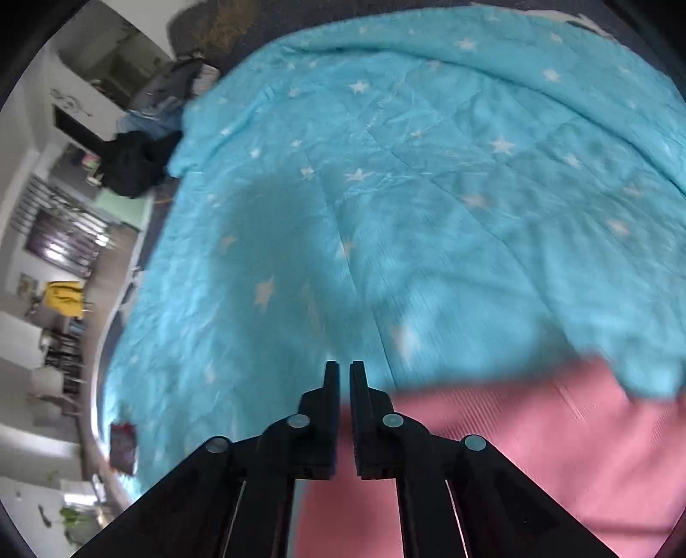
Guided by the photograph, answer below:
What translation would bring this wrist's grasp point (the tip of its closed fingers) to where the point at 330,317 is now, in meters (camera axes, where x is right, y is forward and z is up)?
(-0.010, 0.032, 0.028)

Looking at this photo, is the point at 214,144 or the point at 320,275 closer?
the point at 320,275

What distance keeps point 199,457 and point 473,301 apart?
136 mm

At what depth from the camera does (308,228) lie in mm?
207

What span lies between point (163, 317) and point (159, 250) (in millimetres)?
258

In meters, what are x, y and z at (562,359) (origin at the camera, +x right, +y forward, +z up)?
(0.105, 0.095, -0.028)

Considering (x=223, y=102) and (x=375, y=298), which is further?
(x=223, y=102)

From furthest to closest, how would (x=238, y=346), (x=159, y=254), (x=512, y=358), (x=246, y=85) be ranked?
1. (x=159, y=254)
2. (x=246, y=85)
3. (x=238, y=346)
4. (x=512, y=358)

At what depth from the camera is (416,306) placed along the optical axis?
0.14m

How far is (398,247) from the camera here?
161 millimetres

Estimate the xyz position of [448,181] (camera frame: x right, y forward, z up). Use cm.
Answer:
(8.5, 19.1, 10.0)

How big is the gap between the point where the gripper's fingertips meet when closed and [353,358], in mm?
17

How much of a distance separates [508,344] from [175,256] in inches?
21.24

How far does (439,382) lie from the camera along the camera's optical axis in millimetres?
118

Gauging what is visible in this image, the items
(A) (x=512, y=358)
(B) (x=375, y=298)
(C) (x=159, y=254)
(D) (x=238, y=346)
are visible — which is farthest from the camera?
(C) (x=159, y=254)

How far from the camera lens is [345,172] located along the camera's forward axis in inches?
9.69

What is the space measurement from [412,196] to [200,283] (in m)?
0.28

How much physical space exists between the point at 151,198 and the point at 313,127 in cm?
69.2

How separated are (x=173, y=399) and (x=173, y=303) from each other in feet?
0.53

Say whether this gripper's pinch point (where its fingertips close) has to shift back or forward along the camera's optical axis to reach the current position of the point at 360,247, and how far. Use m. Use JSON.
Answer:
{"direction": "forward", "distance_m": 0.045}

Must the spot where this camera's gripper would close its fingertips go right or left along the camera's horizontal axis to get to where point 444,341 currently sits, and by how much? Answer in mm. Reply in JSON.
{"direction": "right", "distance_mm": 48}

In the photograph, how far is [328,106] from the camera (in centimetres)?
32.6

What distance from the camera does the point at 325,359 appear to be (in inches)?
6.00

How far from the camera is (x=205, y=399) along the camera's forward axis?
0.24 m

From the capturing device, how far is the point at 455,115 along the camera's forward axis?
238 mm

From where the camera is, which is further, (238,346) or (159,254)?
(159,254)

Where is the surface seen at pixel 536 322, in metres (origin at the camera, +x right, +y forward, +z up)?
(0.095, 0.108, -0.010)
